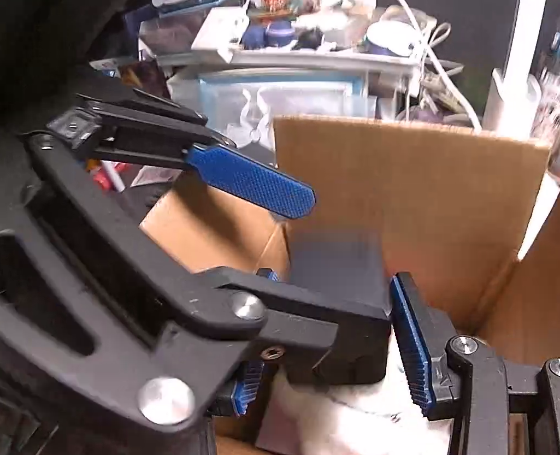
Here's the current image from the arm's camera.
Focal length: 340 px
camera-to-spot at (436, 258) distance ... 18.7cm.
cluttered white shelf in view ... Y.
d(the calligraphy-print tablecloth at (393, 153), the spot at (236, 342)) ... Not visible.
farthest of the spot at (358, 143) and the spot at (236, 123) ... The spot at (236, 123).
